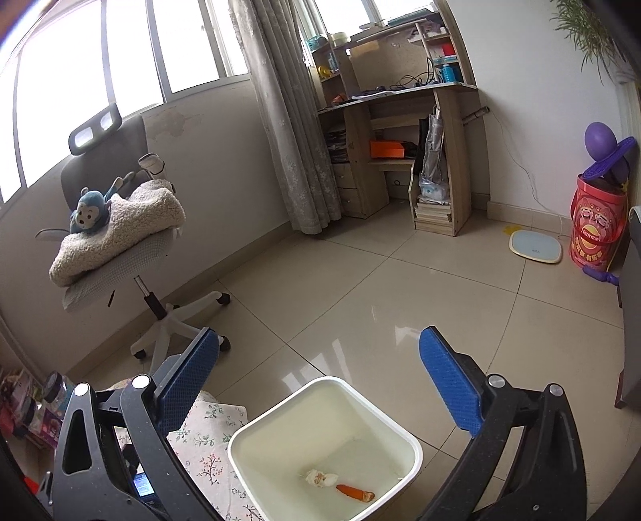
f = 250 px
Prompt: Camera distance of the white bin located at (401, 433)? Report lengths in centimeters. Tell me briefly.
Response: 24.8 cm, roughly.

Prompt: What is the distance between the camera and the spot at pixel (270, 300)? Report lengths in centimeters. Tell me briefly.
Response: 105.0 cm.

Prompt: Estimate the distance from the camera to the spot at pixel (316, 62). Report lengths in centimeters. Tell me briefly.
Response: Somewhere near 134.4 cm.

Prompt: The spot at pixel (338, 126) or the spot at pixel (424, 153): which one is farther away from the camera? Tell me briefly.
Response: The spot at pixel (338, 126) is further.

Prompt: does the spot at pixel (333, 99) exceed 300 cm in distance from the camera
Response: no

